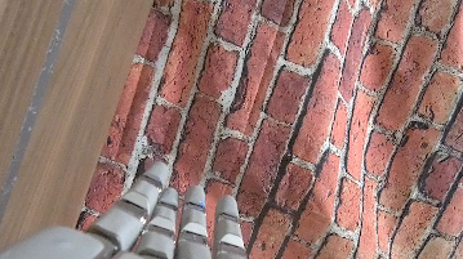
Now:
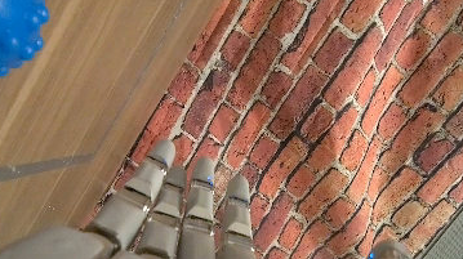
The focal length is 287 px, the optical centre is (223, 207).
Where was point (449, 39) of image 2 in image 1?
[414, 44]
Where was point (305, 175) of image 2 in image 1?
[296, 251]
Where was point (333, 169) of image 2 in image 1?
[331, 235]
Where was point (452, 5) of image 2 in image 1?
[403, 7]
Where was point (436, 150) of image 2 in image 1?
[443, 171]
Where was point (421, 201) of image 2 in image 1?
[444, 235]
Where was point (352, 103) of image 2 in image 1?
[330, 149]
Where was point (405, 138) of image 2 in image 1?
[401, 168]
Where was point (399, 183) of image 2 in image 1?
[411, 222]
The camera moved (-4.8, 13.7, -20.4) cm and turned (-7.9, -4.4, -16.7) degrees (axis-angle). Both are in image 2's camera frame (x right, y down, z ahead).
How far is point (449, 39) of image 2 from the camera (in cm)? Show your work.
In image 1: (414, 44)
Lens distortion: small, but non-square pixels can throw off triangulation
Depth ≈ 72.1 cm
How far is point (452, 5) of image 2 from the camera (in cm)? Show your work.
In image 1: (403, 7)
Lens distortion: small, but non-square pixels can throw off triangulation
Depth ≈ 71.8 cm
